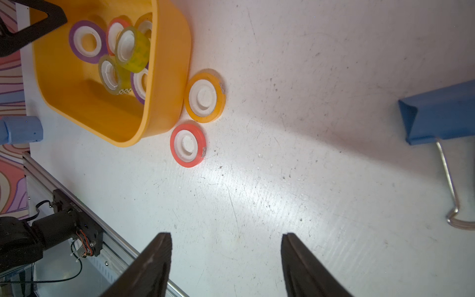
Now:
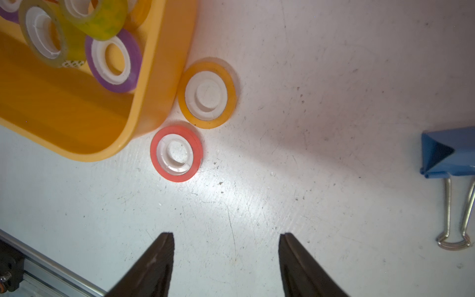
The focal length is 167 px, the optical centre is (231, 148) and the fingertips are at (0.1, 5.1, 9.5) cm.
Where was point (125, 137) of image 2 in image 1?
[143, 127]
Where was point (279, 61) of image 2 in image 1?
[253, 61]
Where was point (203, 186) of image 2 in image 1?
[208, 170]
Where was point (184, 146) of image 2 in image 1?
[192, 139]
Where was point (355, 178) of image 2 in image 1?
[335, 153]
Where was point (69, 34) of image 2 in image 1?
[121, 73]
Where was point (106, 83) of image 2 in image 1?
[141, 99]
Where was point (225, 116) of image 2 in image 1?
[218, 112]
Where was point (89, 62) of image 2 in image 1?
[132, 88]
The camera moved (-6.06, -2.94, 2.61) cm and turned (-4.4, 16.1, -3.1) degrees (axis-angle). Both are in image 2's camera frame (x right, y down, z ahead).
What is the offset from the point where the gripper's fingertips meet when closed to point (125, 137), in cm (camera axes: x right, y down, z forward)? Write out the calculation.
Same point in image 1: (143, 127)
Lens distortion: small
With the camera's turn undone = (143, 127) rotated by (4.4, -16.1, 3.1) degrees = (70, 100)
Disparity in x = 70 − 125 = -55 px
Pixels from centre = 70 − 231 = -161 px
Depth = (focal length × move right − pixels from centre × move ahead) ÷ disparity = (167 × (-6.06) − (-161) × 2.61) ÷ (-55) = (-1012.02 − (-420.21)) ÷ (-55) = -591.81 ÷ (-55) = 10.8 cm
Right of the camera = (x − centre x) × depth ÷ focal length = (125 − 231) × 10.8 ÷ 167 = -6.9 cm
Down from the camera = (y − centre y) × depth ÷ focal length = (137 − 148) × 10.8 ÷ 167 = -0.7 cm
Offset = (right, down, depth) − fingertips = (-6.9, -0.7, 10.8) − (0.1, 5.1, 9.5) = (-7.0, -5.8, 1.3) cm
Would closing now pinch that exact spot? no
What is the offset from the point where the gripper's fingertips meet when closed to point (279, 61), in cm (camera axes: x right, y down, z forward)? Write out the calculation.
Same point in image 1: (253, 61)
Lens distortion: small
With the camera's turn undone = (253, 61) rotated by (4.4, -16.1, 3.1) degrees = (211, 44)
Disparity in x = 211 − 279 = -68 px
Pixels from centre = 211 − 231 = -20 px
Depth = (focal length × move right − pixels from centre × move ahead) ÷ disparity = (167 × (-6.06) − (-20) × 2.61) ÷ (-68) = (-1012.02 − (-52.2)) ÷ (-68) = -959.82 ÷ (-68) = 14.1 cm
Right of the camera ≈ 4.1 cm
Down from the camera ≈ -6.9 cm
Offset = (right, down, depth) − fingertips = (4.1, -6.9, 14.1) − (0.1, 5.1, 9.5) = (4.0, -12.0, 4.6) cm
Would closing now pinch that exact spot? no
